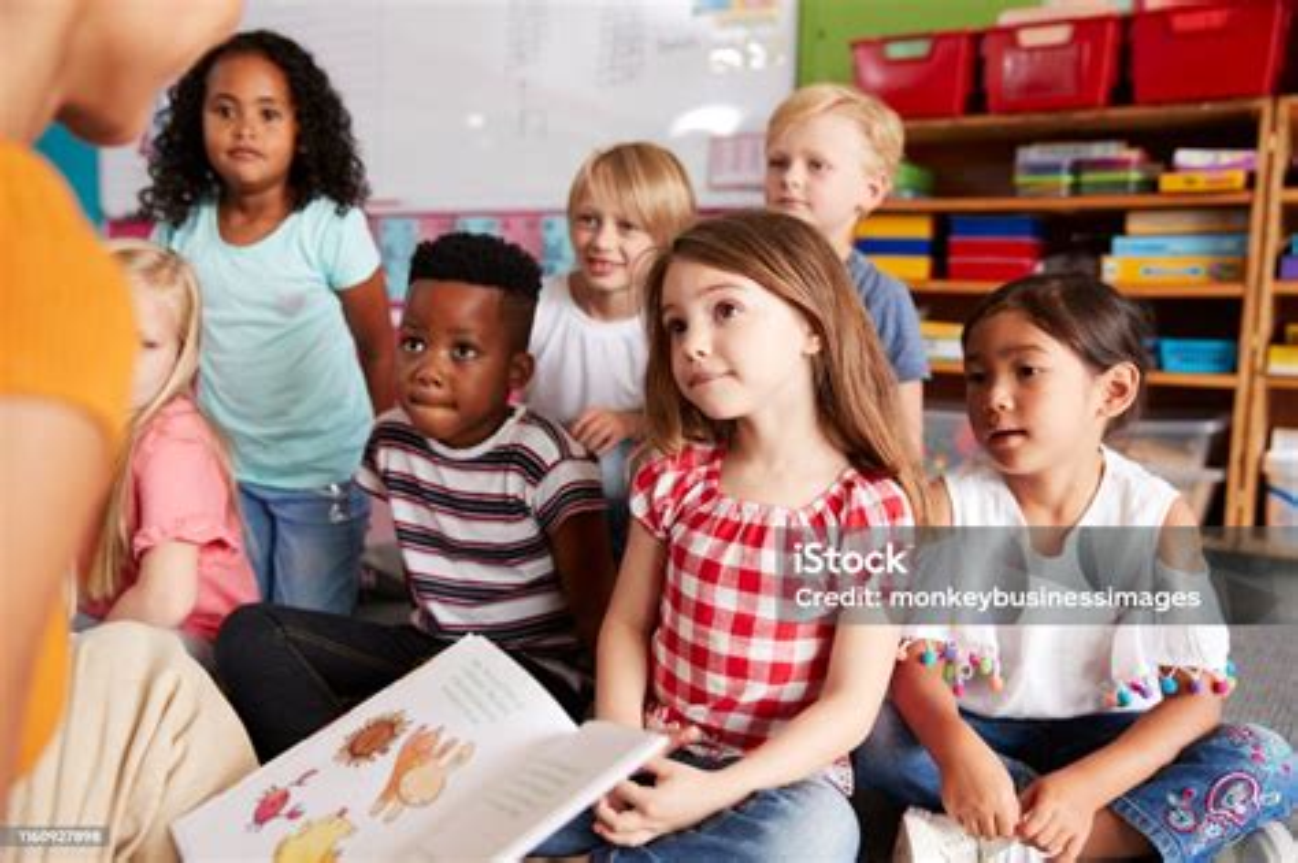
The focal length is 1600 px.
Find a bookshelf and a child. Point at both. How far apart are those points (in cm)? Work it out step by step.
Bookshelf: pixel (1099, 220), depth ≈ 351.9 cm
Child: pixel (283, 299), depth ≈ 232.7 cm
Offset in the image plane ≈ 155.1 cm
Depth offset = 351.9 - 232.7 = 119.2 cm
Total distance = √(offset in the image plane² + depth offset²) = √(155.1² + 119.2²) = 195.6 cm
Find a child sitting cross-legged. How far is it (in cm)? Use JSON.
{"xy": [447, 513], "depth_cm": 197.3}
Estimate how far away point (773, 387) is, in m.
1.733
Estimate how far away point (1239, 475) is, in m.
3.219
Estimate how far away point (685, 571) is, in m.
1.733
